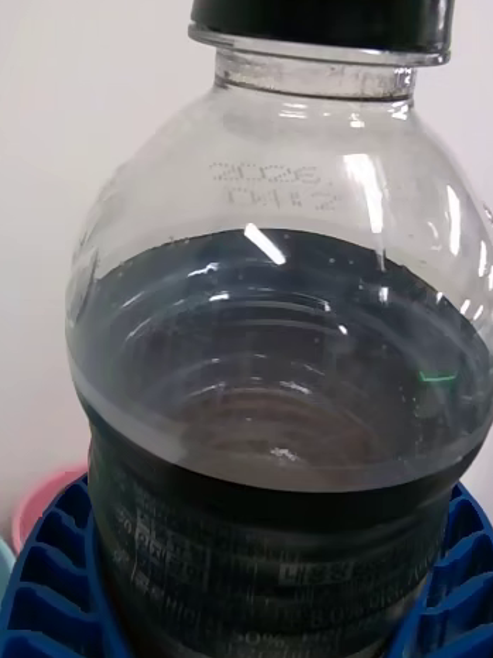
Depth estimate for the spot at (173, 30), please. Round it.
38 centimeters

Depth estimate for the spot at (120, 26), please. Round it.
36 centimeters

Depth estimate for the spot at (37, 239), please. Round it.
37 centimeters

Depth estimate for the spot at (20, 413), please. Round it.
41 centimeters

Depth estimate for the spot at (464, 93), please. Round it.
56 centimeters

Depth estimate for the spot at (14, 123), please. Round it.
35 centimeters

